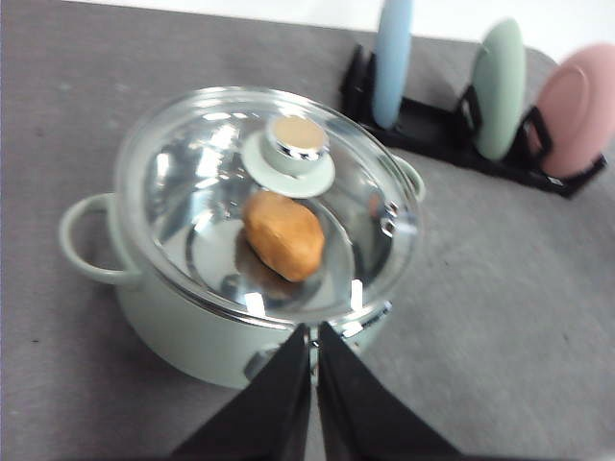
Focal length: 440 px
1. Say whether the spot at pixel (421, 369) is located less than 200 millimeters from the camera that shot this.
nope
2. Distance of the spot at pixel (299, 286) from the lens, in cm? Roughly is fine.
I'd say 41 centimeters.
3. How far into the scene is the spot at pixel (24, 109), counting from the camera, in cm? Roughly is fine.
It's 51 centimeters away.
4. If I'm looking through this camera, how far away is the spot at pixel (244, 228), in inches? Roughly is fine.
Looks like 16 inches.
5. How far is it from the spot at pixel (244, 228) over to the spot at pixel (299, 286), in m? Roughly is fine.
I get 0.07 meters.
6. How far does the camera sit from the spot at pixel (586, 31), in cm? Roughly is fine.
106 centimeters.
